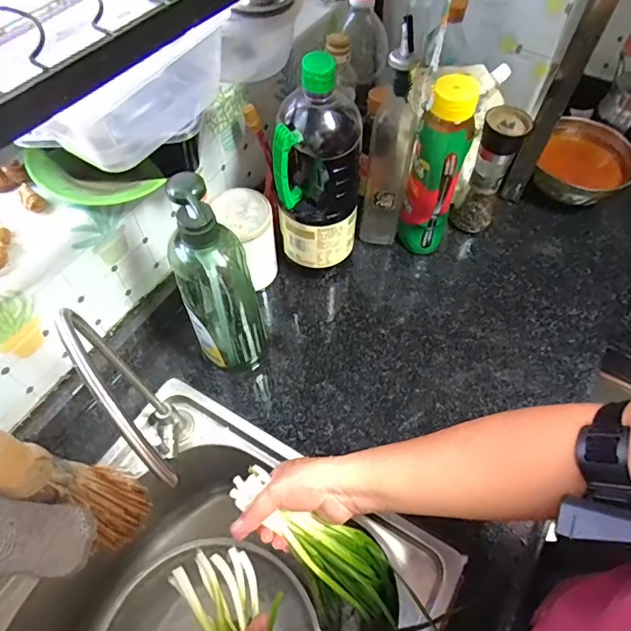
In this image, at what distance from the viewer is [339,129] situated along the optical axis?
513 mm

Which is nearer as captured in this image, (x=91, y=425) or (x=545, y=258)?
(x=91, y=425)

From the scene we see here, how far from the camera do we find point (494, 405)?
0.58 meters

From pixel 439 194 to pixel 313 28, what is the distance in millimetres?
313

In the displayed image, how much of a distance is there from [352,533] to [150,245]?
0.40m

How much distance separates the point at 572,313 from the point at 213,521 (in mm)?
595

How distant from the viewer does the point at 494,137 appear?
0.60 metres

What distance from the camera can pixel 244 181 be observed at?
2.275 ft

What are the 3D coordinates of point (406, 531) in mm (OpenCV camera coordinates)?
(101, 240, 509)

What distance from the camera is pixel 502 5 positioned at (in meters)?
0.67

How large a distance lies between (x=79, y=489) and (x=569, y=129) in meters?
0.88

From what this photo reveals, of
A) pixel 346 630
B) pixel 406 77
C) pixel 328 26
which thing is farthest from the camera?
pixel 328 26

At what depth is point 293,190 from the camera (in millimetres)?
585

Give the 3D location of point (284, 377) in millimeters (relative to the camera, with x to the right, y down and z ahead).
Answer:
(-39, 80, 603)

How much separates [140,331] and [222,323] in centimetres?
12.3

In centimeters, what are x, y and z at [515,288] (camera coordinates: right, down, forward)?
(29.4, -3.9, 68.0)

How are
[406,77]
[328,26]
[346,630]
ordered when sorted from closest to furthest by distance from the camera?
[406,77], [346,630], [328,26]

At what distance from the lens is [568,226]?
0.75 meters

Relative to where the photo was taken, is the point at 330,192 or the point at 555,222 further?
the point at 555,222

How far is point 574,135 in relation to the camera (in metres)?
0.80

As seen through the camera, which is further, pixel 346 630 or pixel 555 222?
pixel 555 222

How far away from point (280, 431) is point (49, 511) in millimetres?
306

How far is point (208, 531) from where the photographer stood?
2.199ft
